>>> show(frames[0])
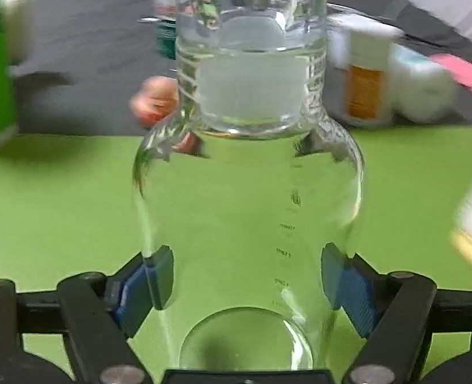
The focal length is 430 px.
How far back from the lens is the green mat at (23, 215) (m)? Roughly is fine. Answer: Roughly 0.24 m.
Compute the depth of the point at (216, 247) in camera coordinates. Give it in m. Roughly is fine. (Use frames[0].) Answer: Roughly 0.09 m.
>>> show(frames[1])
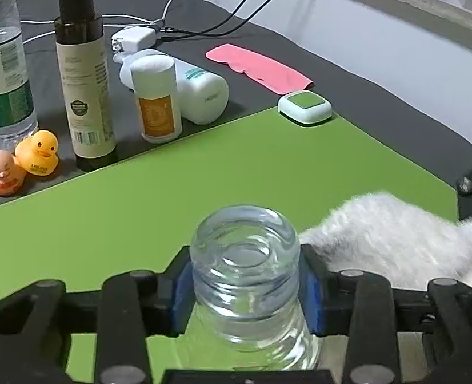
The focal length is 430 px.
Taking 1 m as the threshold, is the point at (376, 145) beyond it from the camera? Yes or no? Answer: No.
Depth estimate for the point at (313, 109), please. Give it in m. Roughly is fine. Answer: Roughly 0.46 m.
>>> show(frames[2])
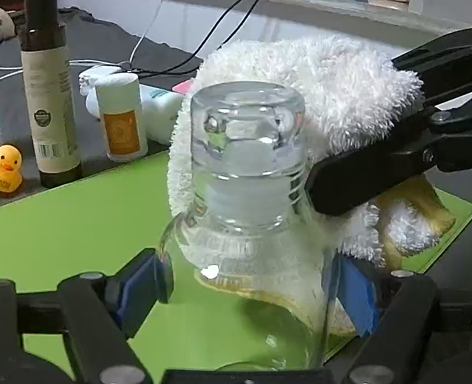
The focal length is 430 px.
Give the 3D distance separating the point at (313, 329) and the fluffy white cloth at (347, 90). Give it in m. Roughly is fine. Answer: Roughly 0.08 m.
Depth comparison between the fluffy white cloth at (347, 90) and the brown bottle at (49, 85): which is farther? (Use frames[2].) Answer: The brown bottle.
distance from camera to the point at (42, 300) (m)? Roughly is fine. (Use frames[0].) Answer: Roughly 0.09 m.
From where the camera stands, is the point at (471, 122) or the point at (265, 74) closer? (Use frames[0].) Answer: The point at (265, 74).
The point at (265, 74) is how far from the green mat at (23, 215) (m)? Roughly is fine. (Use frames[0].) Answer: Roughly 0.21 m.
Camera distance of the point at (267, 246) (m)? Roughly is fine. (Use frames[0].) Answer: Roughly 0.09 m.
